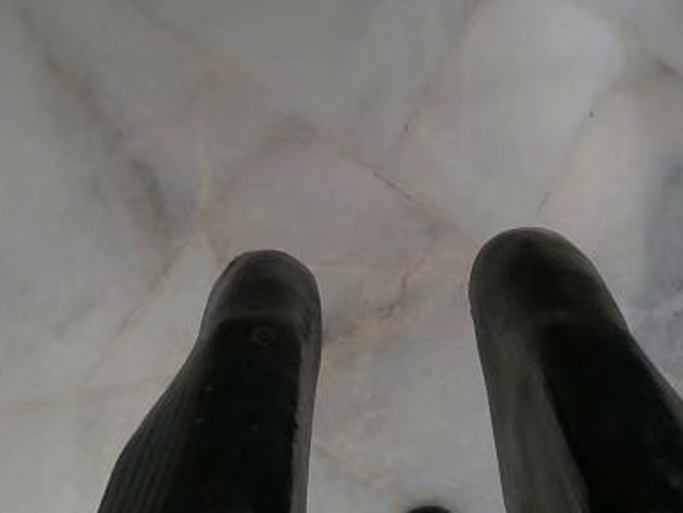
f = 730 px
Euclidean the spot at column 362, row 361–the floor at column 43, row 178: 36.0 centimetres
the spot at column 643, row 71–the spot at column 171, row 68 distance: 46.3 centimetres
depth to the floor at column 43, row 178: 71.2 centimetres
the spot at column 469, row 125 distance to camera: 69.7 centimetres
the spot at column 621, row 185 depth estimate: 68.1 centimetres
